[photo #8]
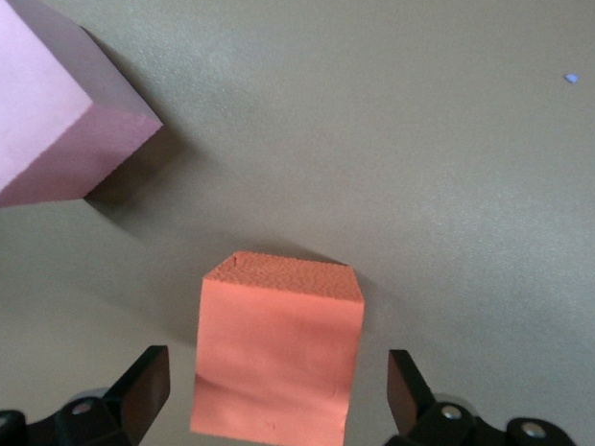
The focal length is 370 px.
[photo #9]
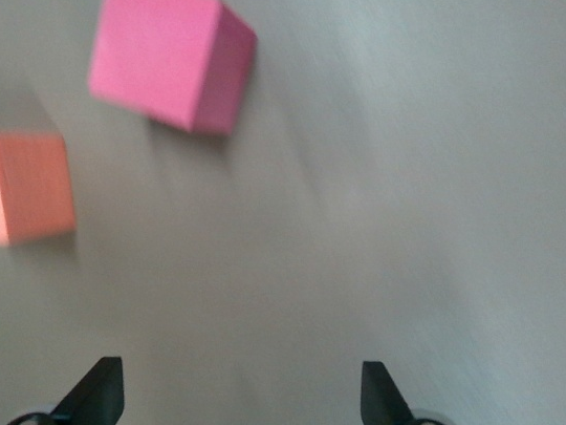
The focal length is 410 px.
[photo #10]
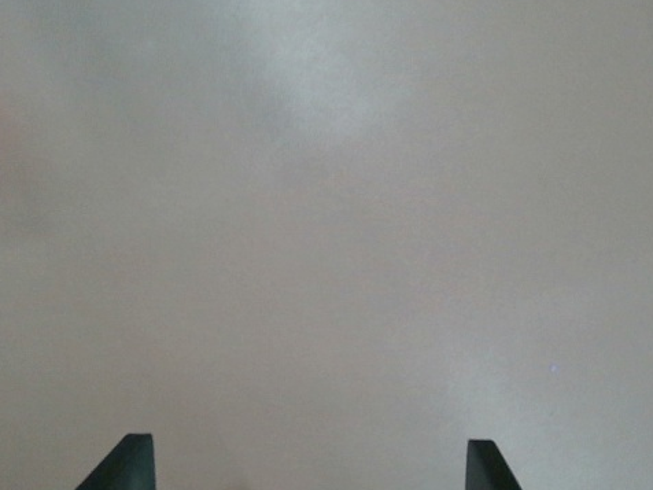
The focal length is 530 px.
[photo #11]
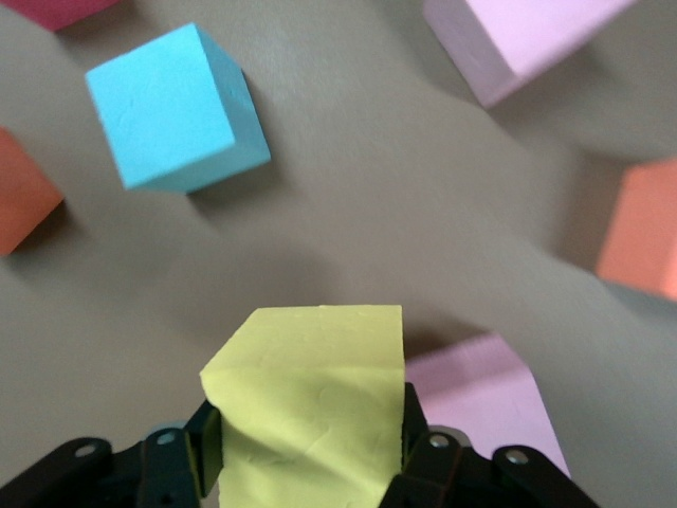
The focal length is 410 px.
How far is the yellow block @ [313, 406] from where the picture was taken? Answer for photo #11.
The distance from the camera to the yellow block @ [313, 406] is 12.4cm.
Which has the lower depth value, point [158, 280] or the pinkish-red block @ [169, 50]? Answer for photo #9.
Between point [158, 280] and the pinkish-red block @ [169, 50], the one more in the foreground is the pinkish-red block @ [169, 50].
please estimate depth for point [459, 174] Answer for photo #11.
Looking through the camera, point [459, 174] is about 23.5cm away.
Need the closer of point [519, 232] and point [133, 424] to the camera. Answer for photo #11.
Of point [519, 232] and point [133, 424], the shallower in depth is point [519, 232].
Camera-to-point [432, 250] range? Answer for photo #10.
Point [432, 250] sits 44.7cm from the camera.
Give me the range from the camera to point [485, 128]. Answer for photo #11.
The camera's distance to point [485, 128] comes out to 23.0cm.
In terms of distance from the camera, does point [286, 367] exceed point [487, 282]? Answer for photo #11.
No
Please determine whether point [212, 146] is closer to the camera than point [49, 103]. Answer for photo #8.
No
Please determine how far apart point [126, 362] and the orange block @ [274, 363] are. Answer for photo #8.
The distance separating point [126, 362] and the orange block @ [274, 363] is roughly 11.4cm.
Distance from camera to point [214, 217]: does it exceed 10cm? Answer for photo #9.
Yes
